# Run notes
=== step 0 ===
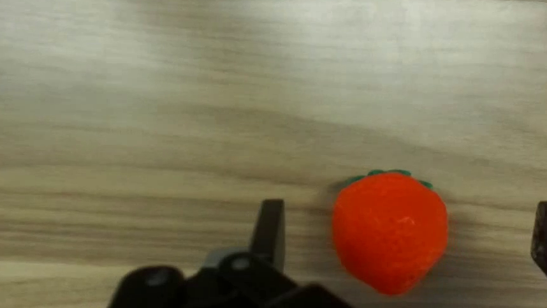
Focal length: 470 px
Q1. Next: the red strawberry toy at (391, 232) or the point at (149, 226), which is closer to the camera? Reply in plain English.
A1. Depth-wise, of the red strawberry toy at (391, 232) and the point at (149, 226), the nearer is the red strawberry toy at (391, 232).

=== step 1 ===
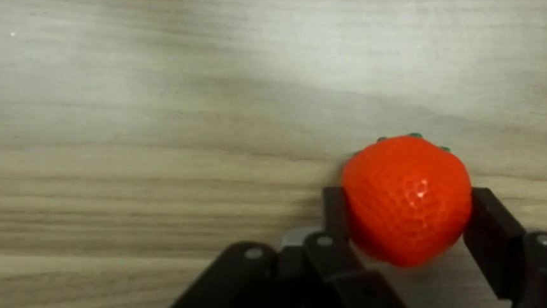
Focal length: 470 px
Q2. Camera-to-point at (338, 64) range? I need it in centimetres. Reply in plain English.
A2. The range from the camera to the point at (338, 64) is 18.7 cm.

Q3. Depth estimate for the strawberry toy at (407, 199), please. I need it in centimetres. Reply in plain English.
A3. In this image, the depth of the strawberry toy at (407, 199) is roughly 14.5 cm.

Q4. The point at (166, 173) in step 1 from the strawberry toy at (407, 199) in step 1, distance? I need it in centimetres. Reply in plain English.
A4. The 3D distance between the point at (166, 173) in step 1 and the strawberry toy at (407, 199) in step 1 comes to 9.6 cm.

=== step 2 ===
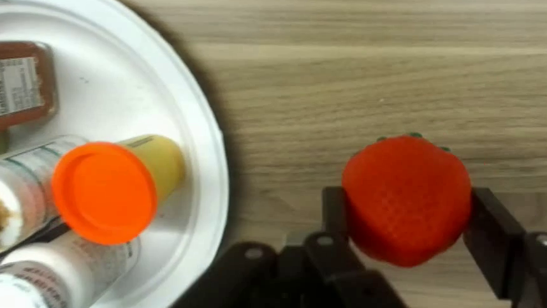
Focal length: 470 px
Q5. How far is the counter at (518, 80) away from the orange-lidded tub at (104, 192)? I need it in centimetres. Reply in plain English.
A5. The segment joining the counter at (518, 80) and the orange-lidded tub at (104, 192) has a length of 21.8 cm.

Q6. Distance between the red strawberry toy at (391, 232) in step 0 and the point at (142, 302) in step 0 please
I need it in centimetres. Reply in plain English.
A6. A straight line from the red strawberry toy at (391, 232) in step 0 to the point at (142, 302) in step 0 would be 9.4 cm long.

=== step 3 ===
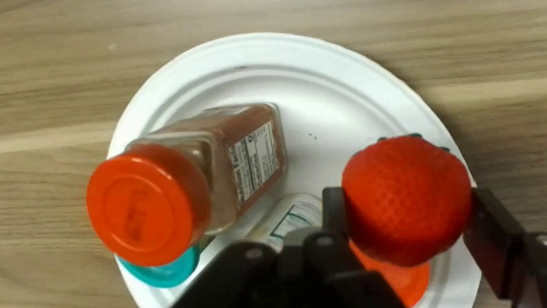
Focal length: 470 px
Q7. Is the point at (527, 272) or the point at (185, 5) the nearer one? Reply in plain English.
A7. Comparing the point at (527, 272) with the point at (185, 5), the nearer to the camera is the point at (527, 272).

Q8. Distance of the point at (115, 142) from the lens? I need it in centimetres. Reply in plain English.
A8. The estimated depth of the point at (115, 142) from the camera is 28.1 cm.

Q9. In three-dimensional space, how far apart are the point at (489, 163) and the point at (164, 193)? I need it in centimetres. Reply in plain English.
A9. The Euclidean distance from the point at (489, 163) to the point at (164, 193) measures 16.1 cm.

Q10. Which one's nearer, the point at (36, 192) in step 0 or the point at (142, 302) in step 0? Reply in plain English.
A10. Looking at the point at (36, 192) in step 0 and the point at (142, 302) in step 0, what sits nearer the lens is the point at (142, 302) in step 0.

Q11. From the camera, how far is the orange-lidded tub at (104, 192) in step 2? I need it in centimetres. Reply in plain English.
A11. From the lens, the orange-lidded tub at (104, 192) in step 2 is about 23.7 cm away.

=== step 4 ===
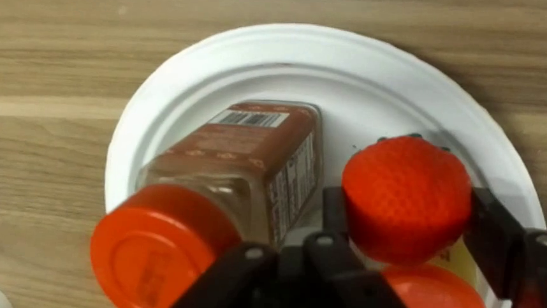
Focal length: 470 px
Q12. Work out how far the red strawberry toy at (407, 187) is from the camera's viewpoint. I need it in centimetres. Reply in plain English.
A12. From where the picture was taken, the red strawberry toy at (407, 187) is about 14.6 cm away.

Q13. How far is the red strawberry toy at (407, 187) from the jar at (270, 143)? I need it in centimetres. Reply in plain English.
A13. The segment joining the red strawberry toy at (407, 187) and the jar at (270, 143) has a length of 5.2 cm.

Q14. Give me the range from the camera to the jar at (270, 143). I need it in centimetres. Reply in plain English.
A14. The jar at (270, 143) has a depth from the camera of 17.0 cm.

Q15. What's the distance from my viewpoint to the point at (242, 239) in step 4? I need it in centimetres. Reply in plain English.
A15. The point at (242, 239) in step 4 is at a depth of 14.2 cm.

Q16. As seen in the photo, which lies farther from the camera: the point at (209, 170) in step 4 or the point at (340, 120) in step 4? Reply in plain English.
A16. Between the point at (209, 170) in step 4 and the point at (340, 120) in step 4, the object deeper in the scene is the point at (340, 120) in step 4.

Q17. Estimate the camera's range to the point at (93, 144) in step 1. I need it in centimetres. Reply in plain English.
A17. The camera sees the point at (93, 144) in step 1 at a depth of 19.1 cm.

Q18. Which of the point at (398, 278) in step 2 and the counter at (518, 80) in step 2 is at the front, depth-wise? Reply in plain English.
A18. Comparing the point at (398, 278) in step 2 and the counter at (518, 80) in step 2, the smaller distance from the camera belongs to the counter at (518, 80) in step 2.

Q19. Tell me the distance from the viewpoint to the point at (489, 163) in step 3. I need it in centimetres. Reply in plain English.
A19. By my estimate, the point at (489, 163) in step 3 is 22.9 cm from the camera.

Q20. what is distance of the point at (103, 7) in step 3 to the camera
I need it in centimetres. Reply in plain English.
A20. The estimated depth of the point at (103, 7) in step 3 from the camera is 27.9 cm.

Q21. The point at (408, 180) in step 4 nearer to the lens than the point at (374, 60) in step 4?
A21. yes

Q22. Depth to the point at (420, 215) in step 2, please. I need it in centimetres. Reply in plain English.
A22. The camera is separated from the point at (420, 215) in step 2 by 14.5 cm.

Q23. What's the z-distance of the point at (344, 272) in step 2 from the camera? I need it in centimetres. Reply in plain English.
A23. In camera coordinates, the point at (344, 272) in step 2 has a depth of 10.4 cm.

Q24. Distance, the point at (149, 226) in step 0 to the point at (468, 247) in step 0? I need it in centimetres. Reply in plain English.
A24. distance from the point at (149, 226) in step 0 to the point at (468, 247) in step 0 is roughly 14.3 cm

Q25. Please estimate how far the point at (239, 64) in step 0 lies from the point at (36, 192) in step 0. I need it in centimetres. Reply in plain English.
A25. In the real scene, the point at (239, 64) in step 0 and the point at (36, 192) in step 0 are separated by 10.3 cm, point to point.

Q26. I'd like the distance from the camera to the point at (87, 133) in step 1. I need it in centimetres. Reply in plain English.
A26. The image puts the point at (87, 133) in step 1 at a depth of 19.1 cm.

